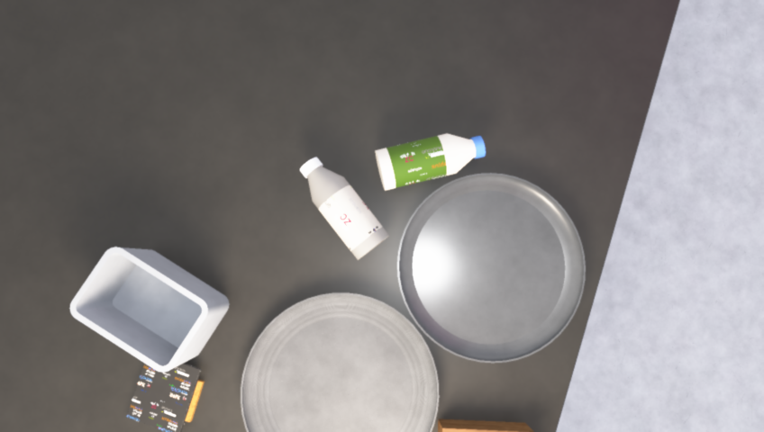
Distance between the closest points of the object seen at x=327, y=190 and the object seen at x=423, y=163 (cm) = 3.4 centimeters
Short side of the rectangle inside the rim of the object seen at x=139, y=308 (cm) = 8.5 centimeters
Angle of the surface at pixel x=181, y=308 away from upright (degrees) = 90 degrees
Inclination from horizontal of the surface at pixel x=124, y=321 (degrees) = 90 degrees
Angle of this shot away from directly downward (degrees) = 6 degrees
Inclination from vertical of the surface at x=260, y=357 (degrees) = 68 degrees
